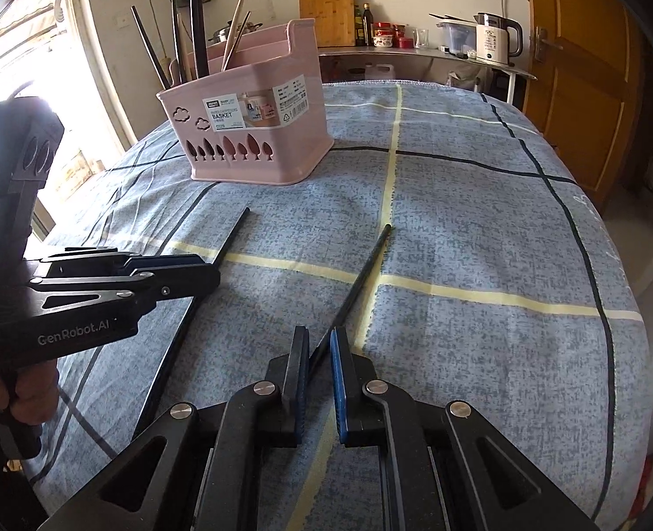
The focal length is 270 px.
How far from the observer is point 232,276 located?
6.36 inches

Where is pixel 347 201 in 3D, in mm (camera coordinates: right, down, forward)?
(16, -46, 192)

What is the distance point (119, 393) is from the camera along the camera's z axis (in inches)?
4.51

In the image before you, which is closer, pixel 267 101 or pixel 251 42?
pixel 267 101

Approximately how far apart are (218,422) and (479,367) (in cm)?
11.2

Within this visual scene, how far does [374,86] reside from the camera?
405mm

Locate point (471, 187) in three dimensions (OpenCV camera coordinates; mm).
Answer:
(118, -63, 189)

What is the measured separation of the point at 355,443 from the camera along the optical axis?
6.4 cm

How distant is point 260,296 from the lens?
0.486ft

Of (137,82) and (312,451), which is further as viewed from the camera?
(137,82)

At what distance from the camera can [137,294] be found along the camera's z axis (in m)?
0.101

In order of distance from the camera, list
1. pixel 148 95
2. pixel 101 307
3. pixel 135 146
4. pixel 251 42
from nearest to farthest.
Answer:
pixel 101 307 → pixel 251 42 → pixel 135 146 → pixel 148 95

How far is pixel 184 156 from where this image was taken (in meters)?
0.304

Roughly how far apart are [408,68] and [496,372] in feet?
5.110

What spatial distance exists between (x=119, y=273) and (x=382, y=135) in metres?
0.271

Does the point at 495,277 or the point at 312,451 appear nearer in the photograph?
the point at 312,451

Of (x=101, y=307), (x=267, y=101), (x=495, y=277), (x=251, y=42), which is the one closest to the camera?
(x=101, y=307)

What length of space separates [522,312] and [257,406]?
137 millimetres

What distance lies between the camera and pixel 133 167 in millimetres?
334

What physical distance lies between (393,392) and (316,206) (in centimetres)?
14.7

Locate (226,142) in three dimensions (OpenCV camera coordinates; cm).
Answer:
(-8.9, -11.0, 21.3)

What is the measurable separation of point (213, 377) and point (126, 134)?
152.3 centimetres

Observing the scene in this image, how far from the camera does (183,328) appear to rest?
0.460ft
